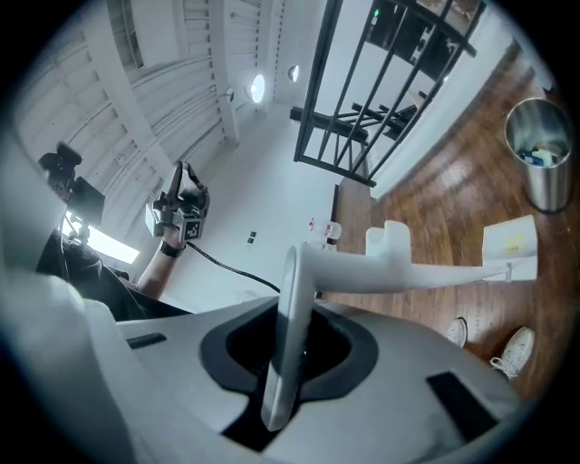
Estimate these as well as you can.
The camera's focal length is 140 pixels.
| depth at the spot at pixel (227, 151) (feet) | 9.2 |
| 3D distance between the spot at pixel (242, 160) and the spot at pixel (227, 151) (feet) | 1.7 |
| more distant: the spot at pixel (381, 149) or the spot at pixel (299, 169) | spot at pixel (299, 169) |
